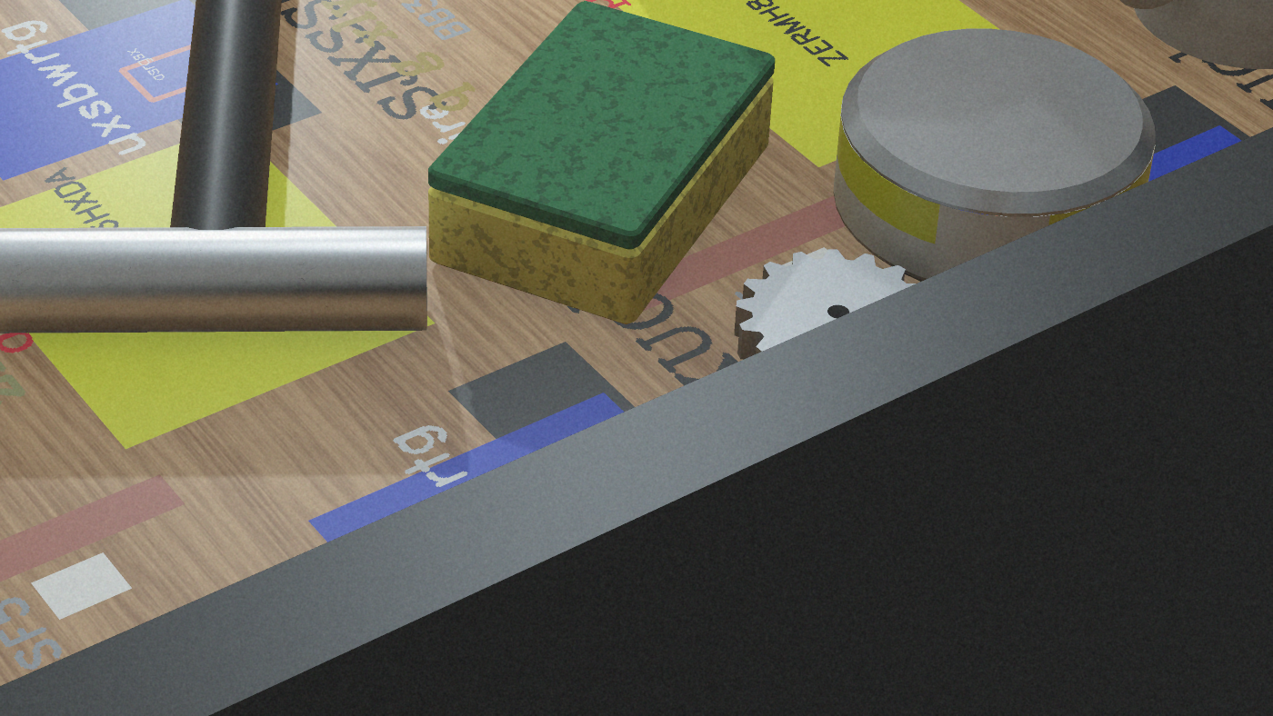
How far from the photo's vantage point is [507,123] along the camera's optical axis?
2.536 feet

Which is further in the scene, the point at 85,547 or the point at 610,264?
the point at 610,264

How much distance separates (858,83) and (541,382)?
0.416ft

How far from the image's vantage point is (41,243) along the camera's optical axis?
0.734 meters

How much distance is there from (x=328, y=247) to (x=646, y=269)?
0.083 m

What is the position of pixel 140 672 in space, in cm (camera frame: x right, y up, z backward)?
(-6.7, -4.2, -38.9)

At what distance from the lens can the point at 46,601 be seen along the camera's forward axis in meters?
0.673

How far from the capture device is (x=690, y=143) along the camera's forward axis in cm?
76.9

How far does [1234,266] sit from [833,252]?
299mm

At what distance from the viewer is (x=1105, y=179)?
0.759 m

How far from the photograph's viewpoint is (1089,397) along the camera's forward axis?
18.54 inches

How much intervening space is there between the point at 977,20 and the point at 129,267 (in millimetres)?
285

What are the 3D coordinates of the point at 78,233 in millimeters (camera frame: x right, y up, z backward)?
(-142, 32, -738)

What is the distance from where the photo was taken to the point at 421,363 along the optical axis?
2.441ft

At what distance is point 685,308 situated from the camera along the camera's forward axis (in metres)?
0.765

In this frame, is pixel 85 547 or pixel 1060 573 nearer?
pixel 1060 573

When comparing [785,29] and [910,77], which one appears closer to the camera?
[910,77]
